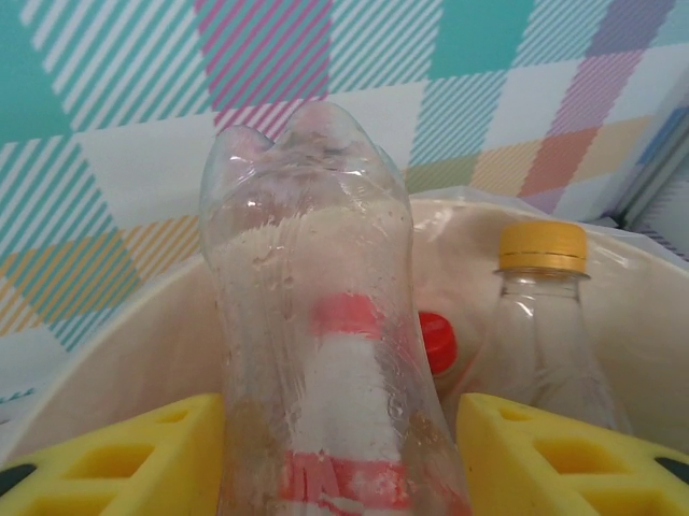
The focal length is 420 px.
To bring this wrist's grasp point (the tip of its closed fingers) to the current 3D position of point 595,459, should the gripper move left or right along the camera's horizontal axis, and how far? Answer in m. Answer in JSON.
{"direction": "right", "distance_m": 0.041}

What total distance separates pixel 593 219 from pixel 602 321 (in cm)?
55.8

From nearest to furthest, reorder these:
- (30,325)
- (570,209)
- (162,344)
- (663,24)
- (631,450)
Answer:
(631,450), (162,344), (30,325), (663,24), (570,209)

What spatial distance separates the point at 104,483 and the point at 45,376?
17.57 inches

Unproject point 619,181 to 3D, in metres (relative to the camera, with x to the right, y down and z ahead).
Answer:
(0.407, -0.114, 0.606)

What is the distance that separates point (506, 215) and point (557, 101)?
327 mm

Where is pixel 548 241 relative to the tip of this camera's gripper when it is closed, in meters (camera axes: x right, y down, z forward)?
(0.076, -0.042, 0.060)

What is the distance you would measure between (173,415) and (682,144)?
706mm

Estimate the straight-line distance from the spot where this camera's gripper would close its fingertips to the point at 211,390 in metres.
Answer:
0.092

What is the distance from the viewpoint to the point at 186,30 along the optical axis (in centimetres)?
25.0

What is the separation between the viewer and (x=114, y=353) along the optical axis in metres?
0.125

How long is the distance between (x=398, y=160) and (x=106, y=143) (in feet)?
0.797

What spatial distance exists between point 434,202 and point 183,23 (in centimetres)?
18.8

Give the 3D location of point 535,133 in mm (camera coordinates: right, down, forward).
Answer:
(212, -135, 451)

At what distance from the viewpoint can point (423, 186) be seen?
1.442 ft

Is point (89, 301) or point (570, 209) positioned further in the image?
point (570, 209)

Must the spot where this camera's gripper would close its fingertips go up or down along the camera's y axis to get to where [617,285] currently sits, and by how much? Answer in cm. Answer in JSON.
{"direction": "up", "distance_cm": 2.4}

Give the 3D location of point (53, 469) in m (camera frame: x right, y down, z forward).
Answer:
(-0.042, 0.031, 0.062)

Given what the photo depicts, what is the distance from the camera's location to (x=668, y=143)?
0.566 metres

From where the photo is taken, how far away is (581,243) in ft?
0.505

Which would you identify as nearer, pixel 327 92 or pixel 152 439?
pixel 152 439

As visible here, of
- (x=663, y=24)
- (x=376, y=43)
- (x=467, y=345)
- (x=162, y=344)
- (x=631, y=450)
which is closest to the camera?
(x=631, y=450)

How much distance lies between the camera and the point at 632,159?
578mm

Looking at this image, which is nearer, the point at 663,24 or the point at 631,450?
the point at 631,450

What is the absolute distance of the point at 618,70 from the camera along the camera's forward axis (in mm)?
431

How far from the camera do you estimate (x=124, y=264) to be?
0.357 meters

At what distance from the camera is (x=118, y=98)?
0.262 m
